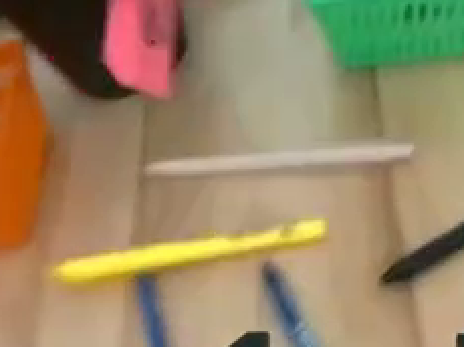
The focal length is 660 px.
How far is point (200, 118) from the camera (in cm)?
37.9
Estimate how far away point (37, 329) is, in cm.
32.4
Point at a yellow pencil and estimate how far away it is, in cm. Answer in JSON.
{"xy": [154, 259], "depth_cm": 32.1}
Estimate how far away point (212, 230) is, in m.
0.334
